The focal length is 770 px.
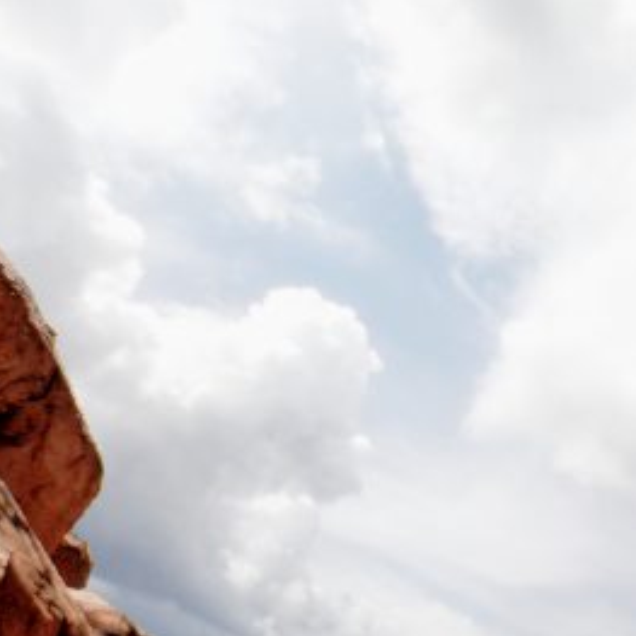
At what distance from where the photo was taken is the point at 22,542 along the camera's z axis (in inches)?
740

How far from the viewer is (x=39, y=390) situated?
30932mm

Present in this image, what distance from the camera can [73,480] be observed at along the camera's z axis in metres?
34.7

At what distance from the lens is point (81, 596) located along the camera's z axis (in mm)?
36403

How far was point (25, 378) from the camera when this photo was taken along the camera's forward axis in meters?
29.8

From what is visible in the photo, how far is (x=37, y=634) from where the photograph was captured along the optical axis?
16.1 m
